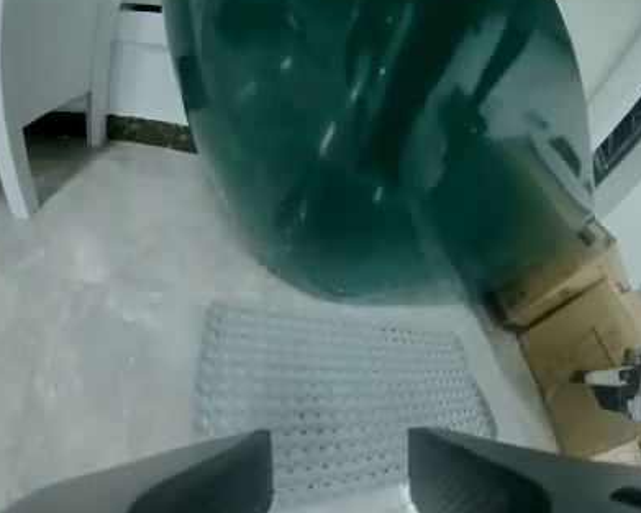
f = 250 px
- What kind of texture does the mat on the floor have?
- Rows of small raised bumps
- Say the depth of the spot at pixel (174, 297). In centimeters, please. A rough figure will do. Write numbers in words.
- Forty-two centimetres.
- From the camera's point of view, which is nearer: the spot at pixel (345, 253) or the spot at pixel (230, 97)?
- The spot at pixel (230, 97).
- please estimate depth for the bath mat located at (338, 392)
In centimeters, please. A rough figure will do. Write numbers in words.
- Forty centimetres.
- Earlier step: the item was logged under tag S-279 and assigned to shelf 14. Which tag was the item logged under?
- The item was logged under tag S-279.
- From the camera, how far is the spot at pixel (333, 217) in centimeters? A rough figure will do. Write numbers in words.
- Thirty-five centimetres.
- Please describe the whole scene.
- Two dark-tipped gripper fingers reach in from the bottom edge, over a grey textured mat on a pale floor. A big, shiny, dark green translucent object fills much of the upper part of the view. White furniture stands at the left, and brown cardboard boxes sit at the right.
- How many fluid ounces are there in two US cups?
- 16 fluid ounces
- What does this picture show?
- A gripper's view of a pale floor with a bumpy grey mat on it, a large glossy green see-through object above, and cardboard boxes to the right.
